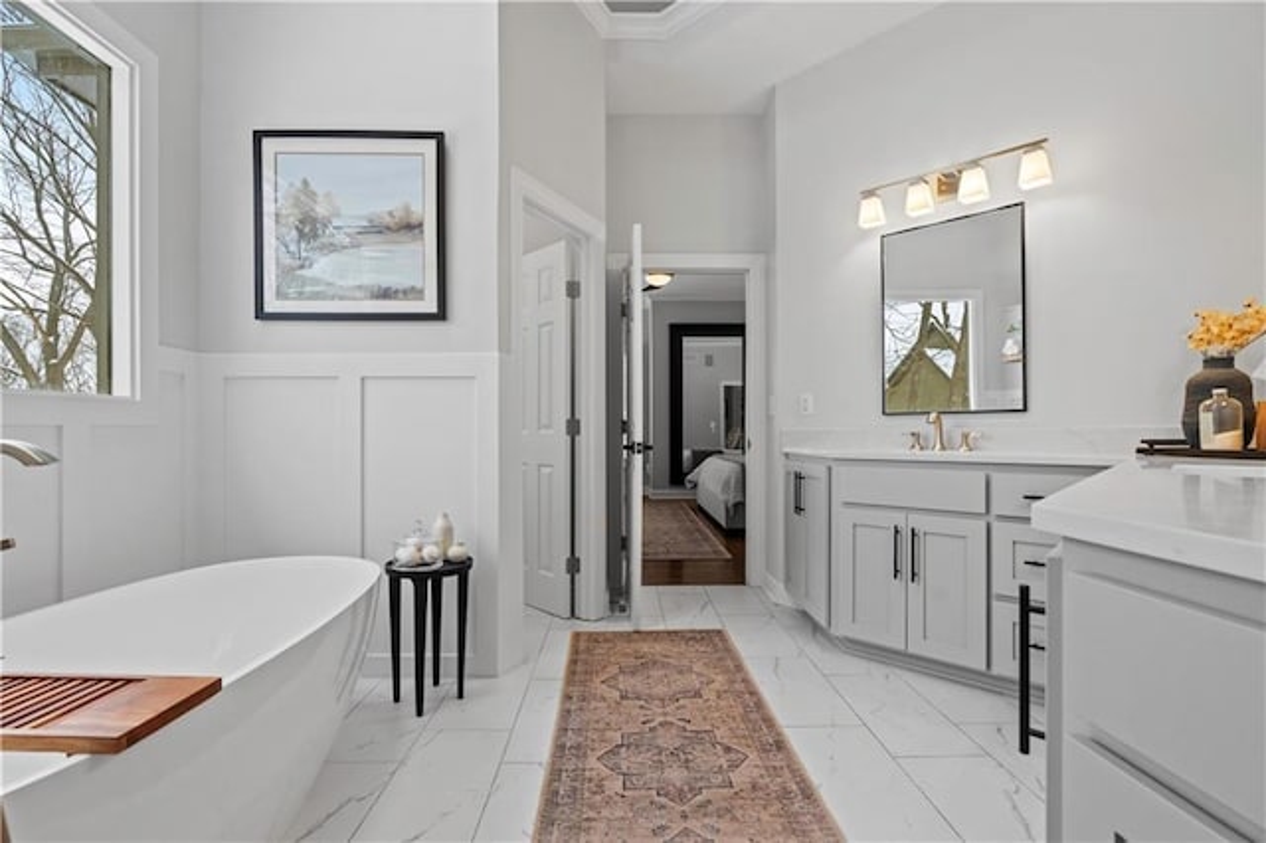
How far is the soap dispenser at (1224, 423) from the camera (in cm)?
196.7
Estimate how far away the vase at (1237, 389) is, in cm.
210.0
